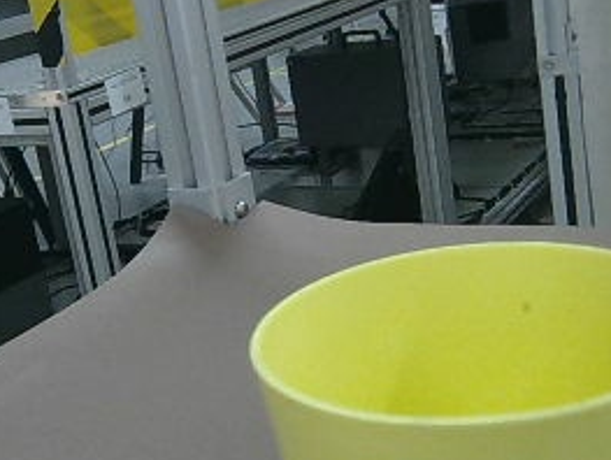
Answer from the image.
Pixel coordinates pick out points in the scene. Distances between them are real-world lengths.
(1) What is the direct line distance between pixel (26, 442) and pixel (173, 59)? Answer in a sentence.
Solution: Measured in 3D, the distance from pixel (26, 442) to pixel (173, 59) is 225 millimeters.
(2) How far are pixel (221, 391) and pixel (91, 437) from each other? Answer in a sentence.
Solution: Between pixel (221, 391) and pixel (91, 437), the distance is 50 millimeters.
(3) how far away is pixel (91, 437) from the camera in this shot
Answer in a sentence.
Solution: Pixel (91, 437) has a depth from the camera of 375 millimeters.
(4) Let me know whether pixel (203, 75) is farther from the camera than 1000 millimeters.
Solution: no
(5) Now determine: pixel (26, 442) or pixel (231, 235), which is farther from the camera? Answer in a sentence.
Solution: For pixel (26, 442) versus pixel (231, 235), the deeper object is pixel (231, 235).
